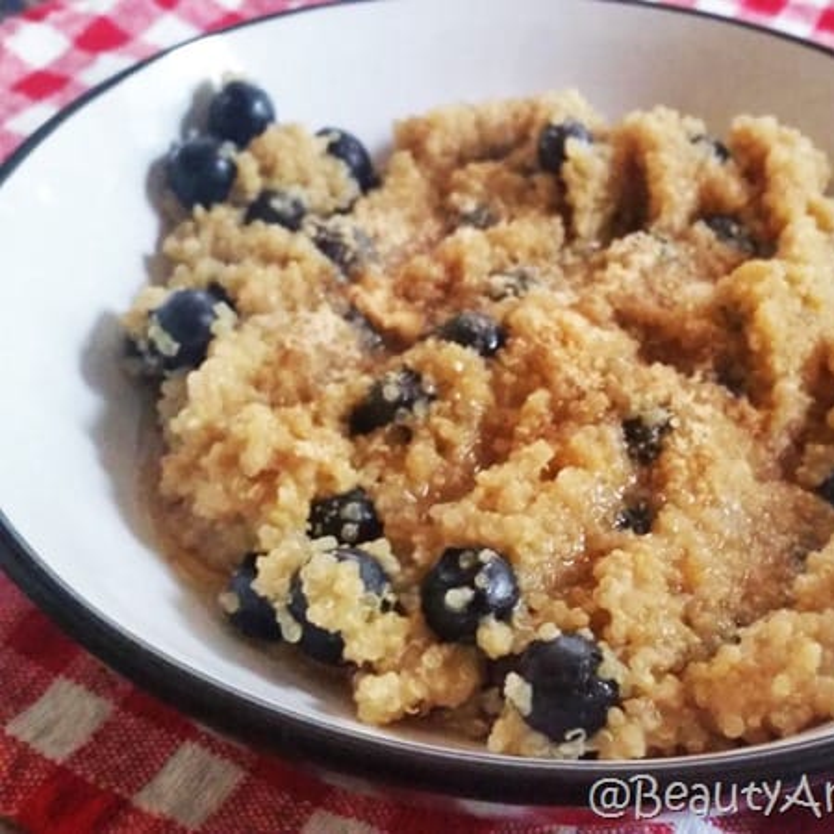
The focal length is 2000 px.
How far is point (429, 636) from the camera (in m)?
0.302
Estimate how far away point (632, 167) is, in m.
0.379
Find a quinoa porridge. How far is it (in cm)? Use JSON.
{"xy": [547, 423], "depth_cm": 32.8}
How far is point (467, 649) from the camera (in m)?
0.302
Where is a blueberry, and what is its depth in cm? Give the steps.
Position in the image: (323, 636)
Edge pixels: (301, 649), (377, 560)
Apparent size = sqrt((377 - 301)^2 + (649 - 560)^2) = 117 px
True size ≈ 1.8 cm
Distance from the camera = focal length * true size / apparent size = 2000 * 1.8 / 117 = 30.8 cm
